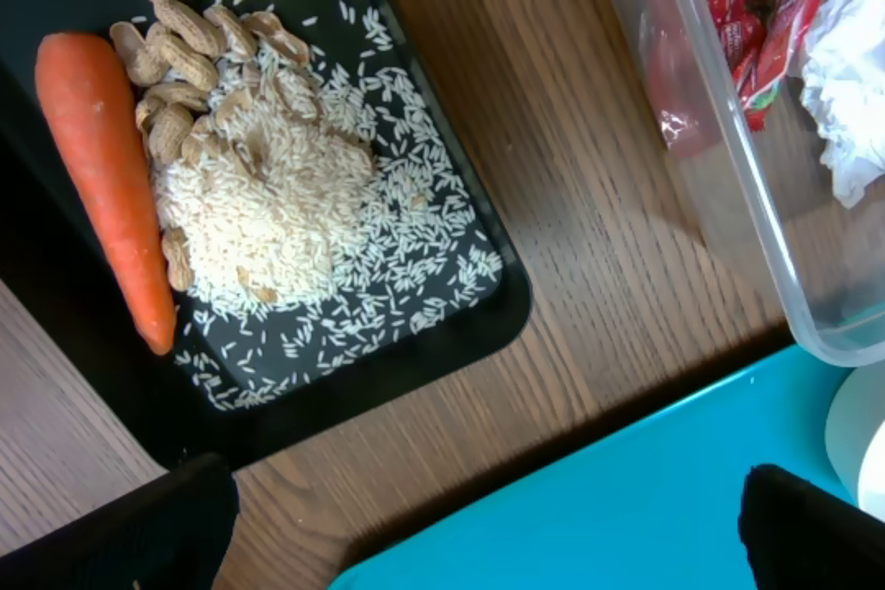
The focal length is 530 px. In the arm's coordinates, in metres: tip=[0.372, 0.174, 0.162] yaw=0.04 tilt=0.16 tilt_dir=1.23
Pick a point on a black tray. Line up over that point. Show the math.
Black tray: at (472, 304)
Spot straight below the gripper: (468, 262)
Offset right in the picture ≈ 0.002 m
Offset up in the picture ≈ -0.021 m
Picture right, in the arm's axes = (cos(yaw), sin(yaw)) = (cos(0.04), sin(0.04)) = (0.999, 0.040)
Picture up, in the arm's axes = (-sin(yaw), cos(yaw)) = (-0.040, 0.999)
Move = offset right * picture right + offset up * picture up = 0.002 * (0.999, 0.040) + (-0.021) * (-0.040, 0.999) = (0.003, -0.021) m
Goal = tip + move = (0.372, 0.174) + (0.003, -0.021) = (0.375, 0.153) m
Distance to move = sqrt(0.003^2 + (-0.021)^2) = 0.021 m
Lined up already (within 0.02 m)? 0.021 >= 0.02, so no
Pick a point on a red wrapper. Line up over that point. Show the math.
Red wrapper: at (748, 49)
Spot straight below the gripper: (468, 262)
Offset right in the picture ≈ 0.110 m
Offset up in the picture ≈ 0.092 m
Picture right, in the arm's axes = (cos(yaw), sin(yaw)) = (cos(0.04), sin(0.04)) = (0.999, 0.040)
Picture up, in the arm's axes = (-sin(yaw), cos(yaw)) = (-0.040, 0.999)
Move = offset right * picture right + offset up * picture up = 0.110 * (0.999, 0.040) + 0.092 * (-0.040, 0.999) = (0.106, 0.096) m
Goal = tip + move = (0.372, 0.174) + (0.106, 0.096) = (0.478, 0.270) m
Distance to move = sqrt(0.106^2 + 0.096^2) = 0.143 m
Lined up already (within 0.02 m)? 0.143 >= 0.02, so no
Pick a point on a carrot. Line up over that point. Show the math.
Carrot: at (108, 181)
Spot straight below the gripper: (468, 262)
Offset right in the picture ≈ -0.144 m
Offset up in the picture ≈ 0.040 m
Picture right, in the arm's axes = (cos(yaw), sin(yaw)) = (cos(0.04), sin(0.04)) = (0.999, 0.040)
Picture up, in the arm's axes = (-sin(yaw), cos(yaw)) = (-0.040, 0.999)
Move = offset right * picture right + offset up * picture up = -0.144 * (0.999, 0.040) + 0.040 * (-0.040, 0.999) = (-0.145, 0.034) m
Goal = tip + move = (0.372, 0.174) + (-0.145, 0.034) = (0.227, 0.208) m
Distance to move = sqrt((-0.145)^2 + 0.034^2) = 0.149 m
Lined up already (within 0.02 m)? 0.149 >= 0.02, so no
